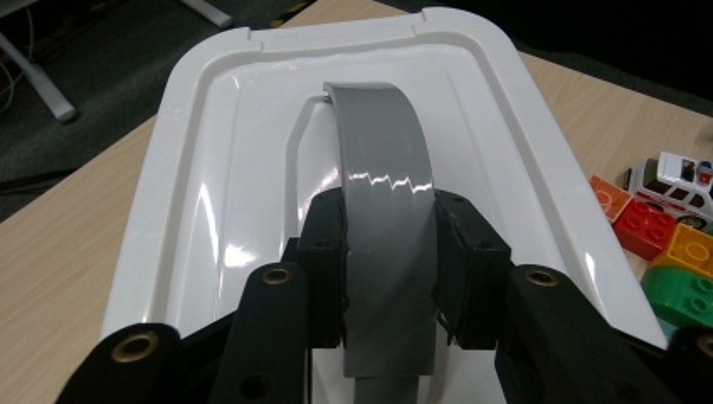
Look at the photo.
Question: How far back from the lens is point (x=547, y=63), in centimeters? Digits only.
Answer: 39.6

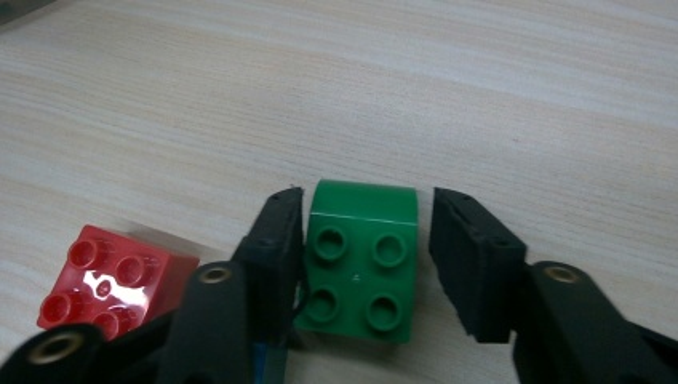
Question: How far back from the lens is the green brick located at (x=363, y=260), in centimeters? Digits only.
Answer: 8.6

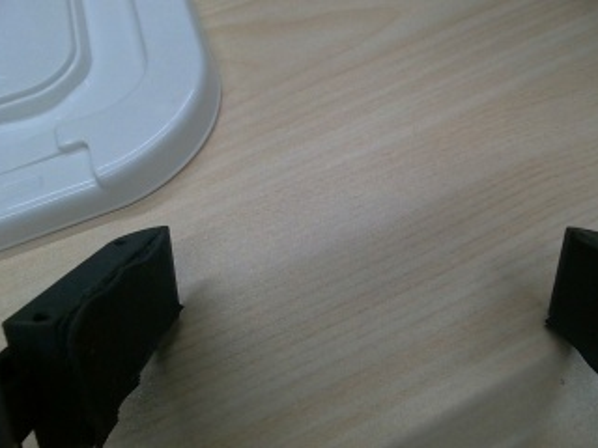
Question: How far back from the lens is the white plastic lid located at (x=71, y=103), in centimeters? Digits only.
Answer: 12.6

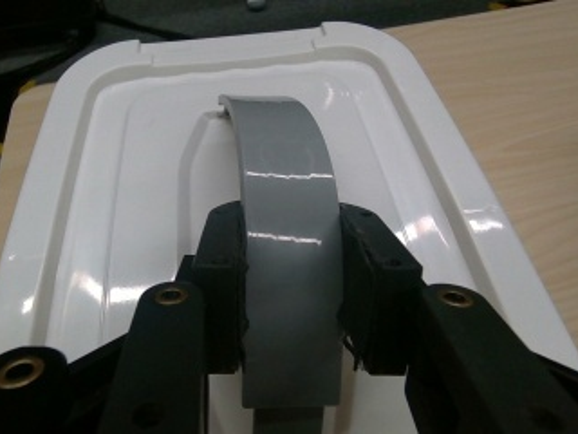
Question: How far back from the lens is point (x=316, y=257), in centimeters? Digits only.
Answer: 10.2

